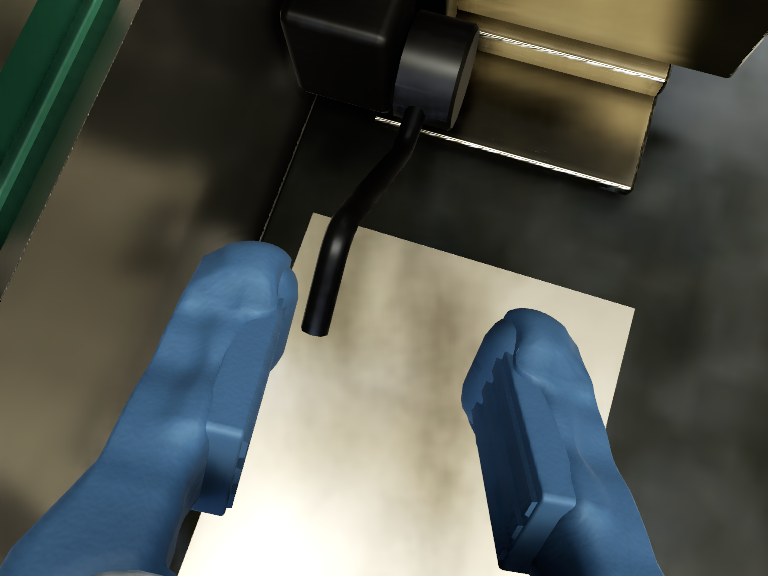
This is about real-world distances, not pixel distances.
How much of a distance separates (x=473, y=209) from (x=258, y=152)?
81 millimetres

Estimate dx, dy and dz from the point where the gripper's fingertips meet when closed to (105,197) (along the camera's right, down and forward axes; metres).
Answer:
(-0.063, -0.028, 0.035)

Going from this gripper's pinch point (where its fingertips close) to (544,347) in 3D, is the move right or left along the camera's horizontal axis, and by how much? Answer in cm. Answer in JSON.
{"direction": "right", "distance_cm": 2.6}

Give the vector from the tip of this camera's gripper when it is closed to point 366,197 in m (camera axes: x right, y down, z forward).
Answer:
(-0.005, -0.031, 0.058)

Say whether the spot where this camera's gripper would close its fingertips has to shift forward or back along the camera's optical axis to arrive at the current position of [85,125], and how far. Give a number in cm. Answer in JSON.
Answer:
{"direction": "forward", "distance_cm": 2.0}

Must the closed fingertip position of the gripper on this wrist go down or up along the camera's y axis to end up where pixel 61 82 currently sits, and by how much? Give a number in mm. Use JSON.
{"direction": "up", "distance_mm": 47}

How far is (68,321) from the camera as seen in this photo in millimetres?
158

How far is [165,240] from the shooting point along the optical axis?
194 millimetres

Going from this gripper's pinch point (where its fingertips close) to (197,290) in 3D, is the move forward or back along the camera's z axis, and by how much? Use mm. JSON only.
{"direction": "back", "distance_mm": 20}

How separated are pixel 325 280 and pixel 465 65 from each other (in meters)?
0.096

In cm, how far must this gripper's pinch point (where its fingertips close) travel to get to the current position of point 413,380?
12.5

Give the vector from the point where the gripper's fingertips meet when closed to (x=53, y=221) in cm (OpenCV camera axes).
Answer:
(-6.7, -2.1, 1.9)

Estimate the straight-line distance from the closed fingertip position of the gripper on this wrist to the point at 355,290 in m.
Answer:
0.132

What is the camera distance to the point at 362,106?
24.7 centimetres

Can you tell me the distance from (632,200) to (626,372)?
6.4 centimetres

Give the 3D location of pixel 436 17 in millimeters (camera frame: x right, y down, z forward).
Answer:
(17, -87, 226)

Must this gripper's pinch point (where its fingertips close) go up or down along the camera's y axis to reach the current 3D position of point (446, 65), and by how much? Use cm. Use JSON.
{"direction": "up", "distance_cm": 7.7}

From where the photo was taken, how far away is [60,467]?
0.574ft

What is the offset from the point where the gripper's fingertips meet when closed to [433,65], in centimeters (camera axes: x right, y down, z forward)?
(1.5, -7.8, 9.7)

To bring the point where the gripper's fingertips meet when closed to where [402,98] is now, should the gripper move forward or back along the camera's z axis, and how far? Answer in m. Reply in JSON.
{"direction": "forward", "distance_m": 0.105}
